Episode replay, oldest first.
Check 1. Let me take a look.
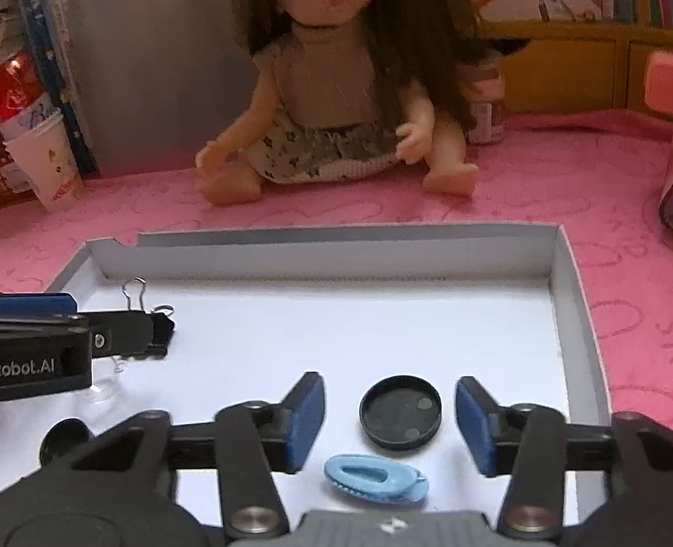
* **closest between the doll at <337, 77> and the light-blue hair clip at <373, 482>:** The light-blue hair clip
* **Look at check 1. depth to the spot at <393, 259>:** 246 mm
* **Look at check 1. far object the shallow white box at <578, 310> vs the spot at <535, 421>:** The shallow white box at <578, 310>
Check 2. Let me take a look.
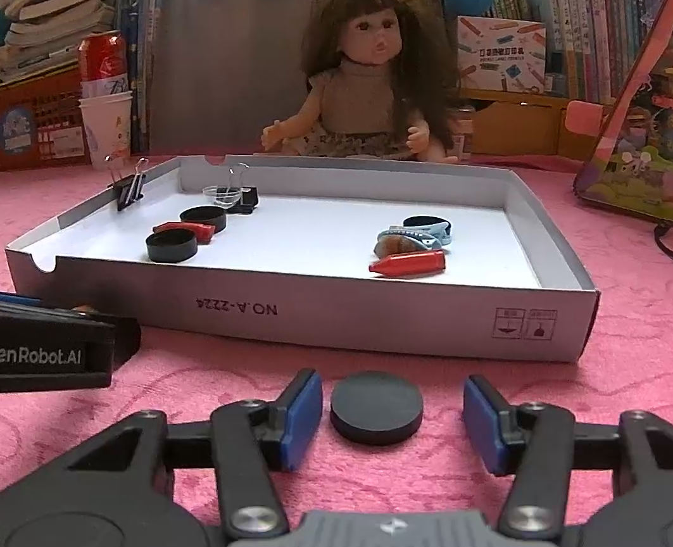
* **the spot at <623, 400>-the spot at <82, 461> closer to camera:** The spot at <82, 461>
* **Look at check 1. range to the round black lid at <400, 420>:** 182 mm
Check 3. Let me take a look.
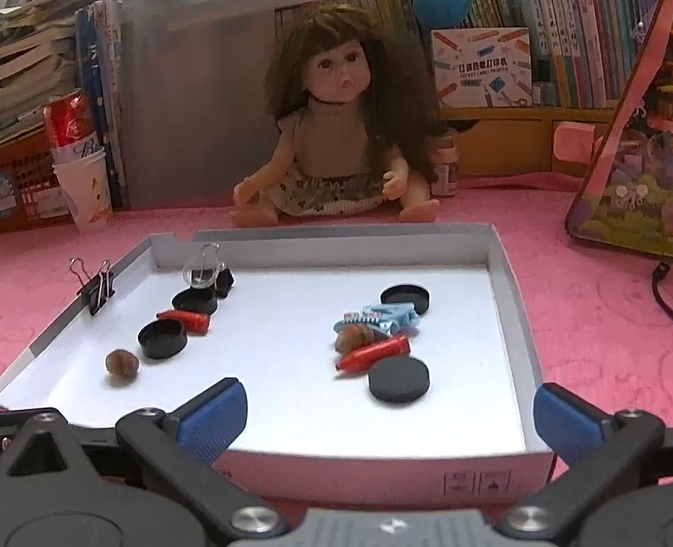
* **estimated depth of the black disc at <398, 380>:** 246 mm
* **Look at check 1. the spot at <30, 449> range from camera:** 206 mm
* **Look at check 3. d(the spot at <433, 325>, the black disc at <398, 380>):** 65 mm
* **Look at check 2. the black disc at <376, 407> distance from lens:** 150 mm
